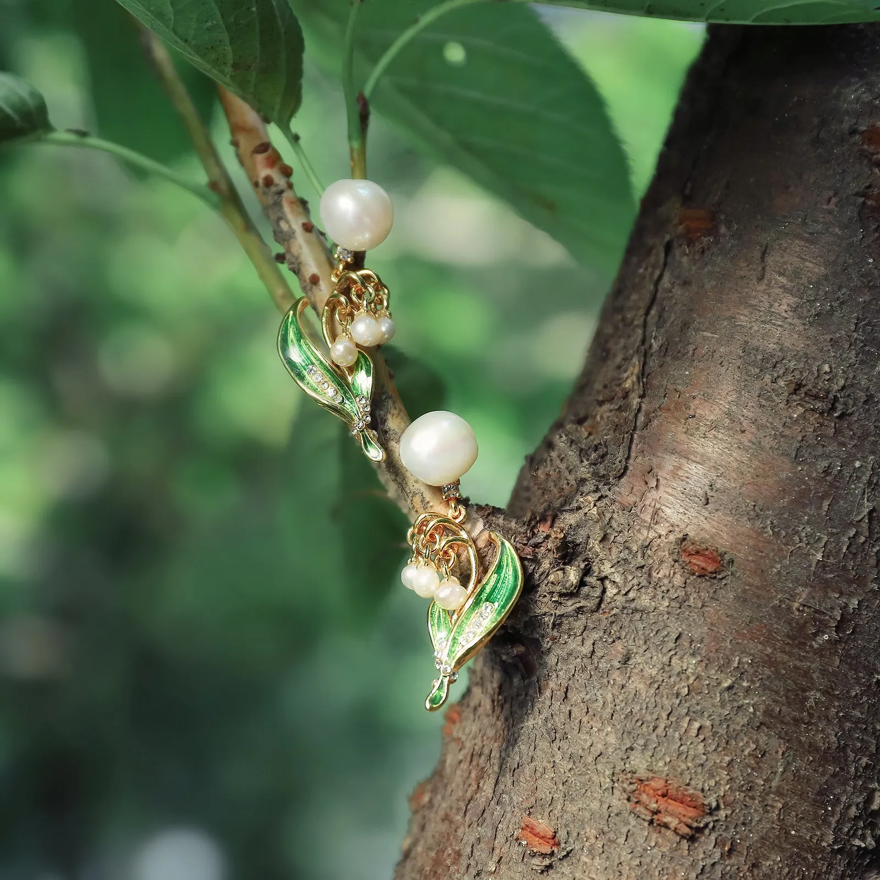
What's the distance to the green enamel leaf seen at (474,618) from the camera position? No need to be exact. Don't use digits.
one hundred fifty-eight millimetres
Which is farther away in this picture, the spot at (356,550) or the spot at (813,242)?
the spot at (356,550)
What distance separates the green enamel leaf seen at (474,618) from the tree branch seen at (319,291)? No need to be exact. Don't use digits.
fifty-one millimetres
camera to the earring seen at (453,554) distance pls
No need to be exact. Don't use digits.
one hundred sixty-eight millimetres
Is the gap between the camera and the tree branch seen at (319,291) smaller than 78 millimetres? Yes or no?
no
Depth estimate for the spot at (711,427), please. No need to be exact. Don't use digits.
one hundred fifty-eight millimetres
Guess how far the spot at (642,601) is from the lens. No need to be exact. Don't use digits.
one hundred fifty-four millimetres
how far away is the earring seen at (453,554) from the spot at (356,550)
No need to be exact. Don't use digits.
seventy-eight millimetres
